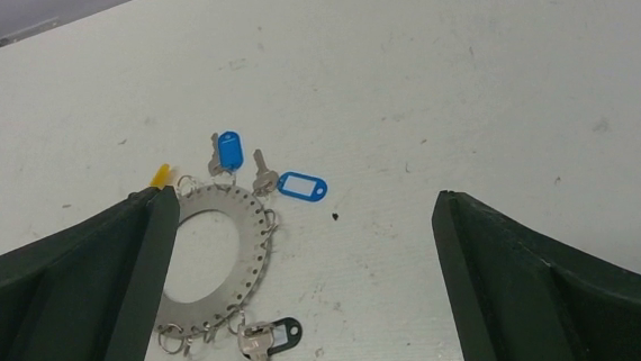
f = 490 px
Projected onto the approach axis, the distance from the fingertips to the small silver key at pixel x=265, y=181 comes to 0.176 m.
Along the gripper's pointing direction, the blue-tagged key at pixel x=228, y=140 lies ahead of the fingertips by 0.236 m.
To grasp the blue-tagged key at pixel x=228, y=140, the jaws have to slide left.
I need to move sideways to line up with the small silver key at pixel x=265, y=181, and the move is 0.040 m left.
